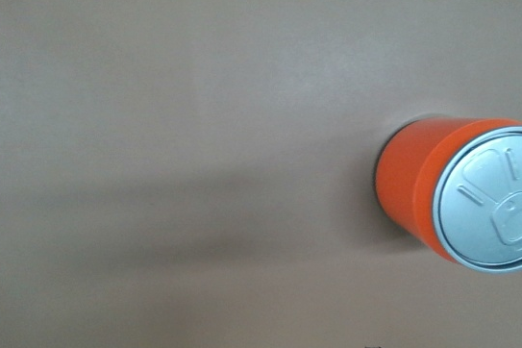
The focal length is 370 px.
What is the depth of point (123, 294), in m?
0.651
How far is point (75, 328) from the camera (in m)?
0.668
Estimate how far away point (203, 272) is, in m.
0.643
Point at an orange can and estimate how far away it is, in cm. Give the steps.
Location: (487, 190)
Edge pixels: (453, 260), (501, 118)
Size in pixels = sqrt((501 - 453)^2 + (260 - 118)^2) = 150 px
True size ≈ 16.4 cm
Depth = focal length * true size / size in pixels = 370 * 16.4 / 150 = 40.5 cm
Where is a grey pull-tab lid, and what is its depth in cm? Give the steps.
Location: (507, 197)
Edge pixels: (507, 128), (507, 270)
Size in pixels = 270 - 128 = 142 px
True size ≈ 16.2 cm
Depth = focal length * true size / size in pixels = 370 * 16.2 / 142 = 42.2 cm
